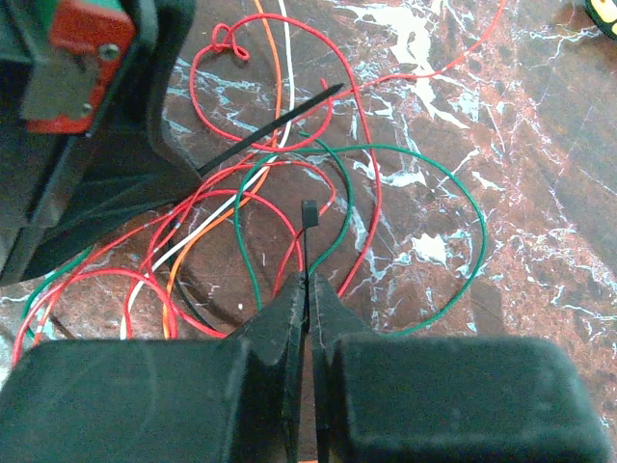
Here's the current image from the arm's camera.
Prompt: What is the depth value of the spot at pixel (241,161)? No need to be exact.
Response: From the viewpoint of this photo, the spot at pixel (241,161) is 178 mm away.

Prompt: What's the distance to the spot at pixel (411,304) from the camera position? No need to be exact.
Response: From the lens, the spot at pixel (411,304) is about 188 mm away.

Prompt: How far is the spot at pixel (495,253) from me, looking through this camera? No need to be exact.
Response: The picture puts the spot at pixel (495,253) at a depth of 208 mm.

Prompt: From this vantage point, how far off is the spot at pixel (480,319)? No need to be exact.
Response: The z-distance from the camera to the spot at pixel (480,319) is 197 mm.

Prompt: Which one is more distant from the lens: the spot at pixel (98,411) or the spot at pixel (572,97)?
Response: As for the spot at pixel (98,411) and the spot at pixel (572,97), the farther away is the spot at pixel (572,97).

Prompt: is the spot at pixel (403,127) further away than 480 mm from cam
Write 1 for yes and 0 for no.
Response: 0

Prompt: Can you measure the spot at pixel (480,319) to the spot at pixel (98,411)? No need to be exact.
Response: The 3D distance between the spot at pixel (480,319) and the spot at pixel (98,411) comes to 200 mm.

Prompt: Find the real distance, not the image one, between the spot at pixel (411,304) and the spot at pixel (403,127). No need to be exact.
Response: distance from the spot at pixel (411,304) to the spot at pixel (403,127) is roughly 95 mm

